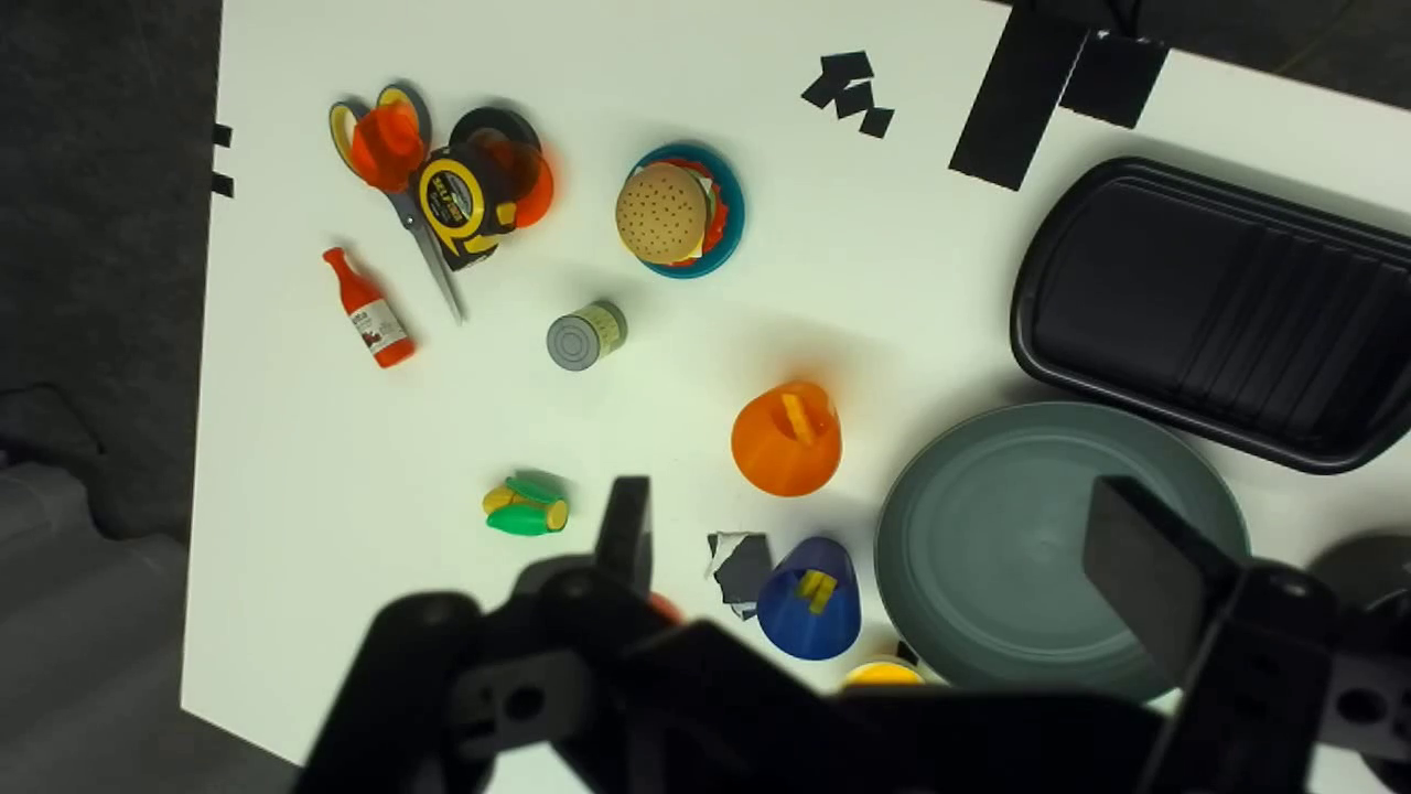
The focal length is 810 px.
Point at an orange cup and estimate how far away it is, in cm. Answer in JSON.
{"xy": [784, 441], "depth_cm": 63.6}
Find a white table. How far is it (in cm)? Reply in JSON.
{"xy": [419, 441], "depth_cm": 74.4}
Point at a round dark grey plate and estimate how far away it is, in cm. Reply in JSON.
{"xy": [993, 529], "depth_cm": 62.3}
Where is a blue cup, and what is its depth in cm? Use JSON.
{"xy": [810, 624], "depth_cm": 63.2}
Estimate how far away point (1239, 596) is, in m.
0.113
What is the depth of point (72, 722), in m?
1.425
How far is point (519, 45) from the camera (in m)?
0.617
